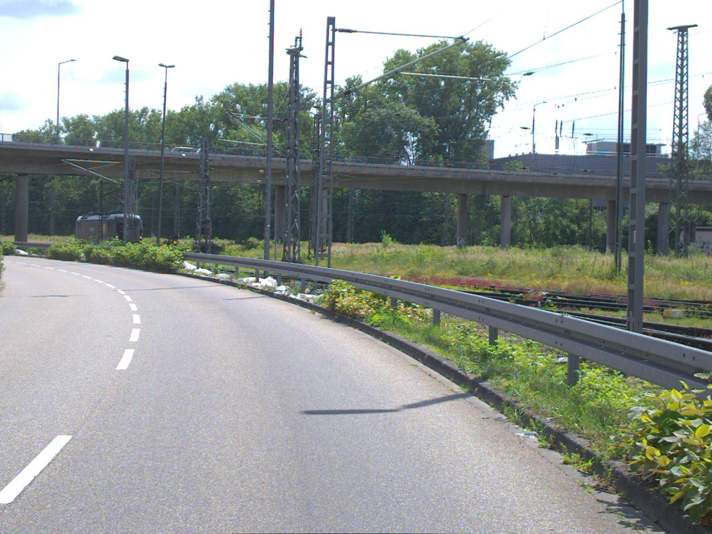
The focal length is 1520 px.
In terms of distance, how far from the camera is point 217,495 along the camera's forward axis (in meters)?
9.01

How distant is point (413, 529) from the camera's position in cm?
798

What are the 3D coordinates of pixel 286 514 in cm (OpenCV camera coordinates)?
(-38, 135, 839)

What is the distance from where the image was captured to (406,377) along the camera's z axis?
53.8 ft

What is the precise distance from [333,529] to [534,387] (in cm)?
566

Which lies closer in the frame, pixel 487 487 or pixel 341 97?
pixel 487 487

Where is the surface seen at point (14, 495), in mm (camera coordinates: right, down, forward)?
(-2030, 1349, 9026)

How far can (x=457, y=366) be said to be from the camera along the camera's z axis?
16.6 m

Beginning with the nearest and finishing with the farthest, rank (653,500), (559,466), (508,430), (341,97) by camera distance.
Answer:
1. (653,500)
2. (559,466)
3. (508,430)
4. (341,97)

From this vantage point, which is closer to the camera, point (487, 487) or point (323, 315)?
point (487, 487)

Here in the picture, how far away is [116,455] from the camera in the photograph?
421 inches

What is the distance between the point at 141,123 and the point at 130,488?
223 feet

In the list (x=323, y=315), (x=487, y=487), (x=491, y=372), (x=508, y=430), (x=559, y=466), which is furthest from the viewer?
(x=323, y=315)

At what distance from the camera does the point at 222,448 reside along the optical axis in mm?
10958

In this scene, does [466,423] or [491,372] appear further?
[491,372]

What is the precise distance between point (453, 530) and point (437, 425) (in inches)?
179

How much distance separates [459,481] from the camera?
9550 mm

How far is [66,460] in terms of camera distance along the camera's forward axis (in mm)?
10446

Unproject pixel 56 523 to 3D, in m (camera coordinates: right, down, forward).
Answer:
(-1.60, 1.37, 8.15)

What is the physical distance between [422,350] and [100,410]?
6809 mm

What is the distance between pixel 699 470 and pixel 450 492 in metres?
2.10

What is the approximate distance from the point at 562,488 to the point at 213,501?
212 cm

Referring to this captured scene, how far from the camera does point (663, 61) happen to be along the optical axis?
18791 millimetres
